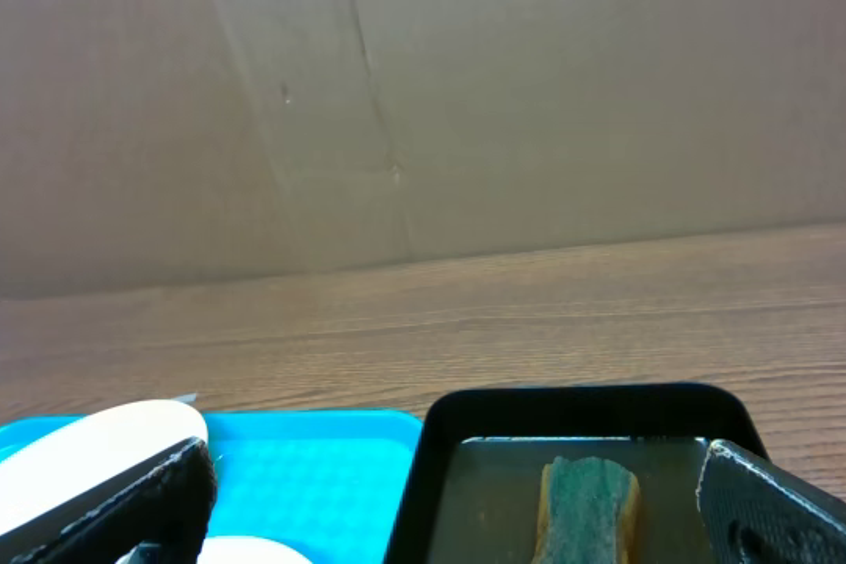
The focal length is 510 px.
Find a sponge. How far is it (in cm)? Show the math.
Location: (589, 491)
Opposite edges: (540, 508), (635, 518)
Size in the image = √((635 − 540)² + (518 − 508)²) = 96 px
Real size ≈ 4.8 cm
Distance = focal length × real size ÷ size in the image = 510 × 4.8 ÷ 96 = 25.5 cm
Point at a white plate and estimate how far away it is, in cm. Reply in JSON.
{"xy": [80, 455], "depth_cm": 37.0}
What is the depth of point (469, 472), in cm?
32.7
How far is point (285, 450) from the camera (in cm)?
37.5
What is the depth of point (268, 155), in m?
0.617
